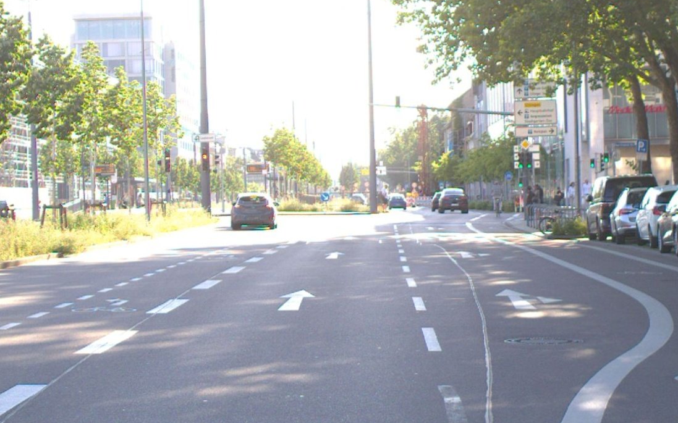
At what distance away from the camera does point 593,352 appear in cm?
1969

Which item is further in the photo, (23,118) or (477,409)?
(23,118)

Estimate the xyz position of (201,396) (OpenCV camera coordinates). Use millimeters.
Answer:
(-1037, 1382, 15901)

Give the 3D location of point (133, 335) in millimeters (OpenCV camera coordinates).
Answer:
(-2161, 1288, 22212)

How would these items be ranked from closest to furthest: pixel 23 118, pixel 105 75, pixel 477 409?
pixel 477 409 < pixel 23 118 < pixel 105 75

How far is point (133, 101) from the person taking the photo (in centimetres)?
6625

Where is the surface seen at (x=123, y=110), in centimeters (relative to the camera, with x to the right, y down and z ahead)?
(-679, -316, 6673)

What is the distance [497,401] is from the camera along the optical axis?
15.6 m

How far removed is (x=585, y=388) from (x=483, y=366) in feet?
6.49

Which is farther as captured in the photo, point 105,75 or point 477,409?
point 105,75

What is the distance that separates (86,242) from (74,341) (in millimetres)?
26166

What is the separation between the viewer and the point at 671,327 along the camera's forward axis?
2293 centimetres

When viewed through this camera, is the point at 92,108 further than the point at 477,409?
Yes

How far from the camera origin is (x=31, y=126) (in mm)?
47086

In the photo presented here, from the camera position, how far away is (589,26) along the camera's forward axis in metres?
57.2

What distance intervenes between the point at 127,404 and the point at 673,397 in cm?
403

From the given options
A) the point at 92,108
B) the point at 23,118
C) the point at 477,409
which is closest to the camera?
the point at 477,409

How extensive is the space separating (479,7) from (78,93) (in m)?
15.9

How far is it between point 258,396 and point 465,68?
6328 centimetres

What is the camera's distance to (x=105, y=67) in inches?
2613

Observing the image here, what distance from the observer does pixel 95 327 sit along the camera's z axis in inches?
922

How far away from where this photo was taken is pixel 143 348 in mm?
20406

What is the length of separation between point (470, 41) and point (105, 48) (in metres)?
16.0
